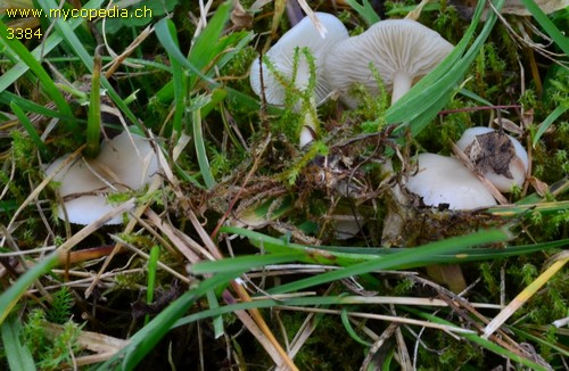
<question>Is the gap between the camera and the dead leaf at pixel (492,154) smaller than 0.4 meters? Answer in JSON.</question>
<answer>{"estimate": true}</answer>
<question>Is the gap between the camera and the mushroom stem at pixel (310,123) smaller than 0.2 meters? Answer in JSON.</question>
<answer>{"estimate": false}</answer>
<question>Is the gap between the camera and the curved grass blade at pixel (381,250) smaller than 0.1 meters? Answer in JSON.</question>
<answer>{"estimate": false}</answer>
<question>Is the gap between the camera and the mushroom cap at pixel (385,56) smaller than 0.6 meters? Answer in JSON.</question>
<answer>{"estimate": true}</answer>
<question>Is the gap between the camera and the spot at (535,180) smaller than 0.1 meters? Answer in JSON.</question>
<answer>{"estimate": false}</answer>
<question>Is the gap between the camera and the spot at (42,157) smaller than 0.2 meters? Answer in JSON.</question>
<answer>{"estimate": false}</answer>
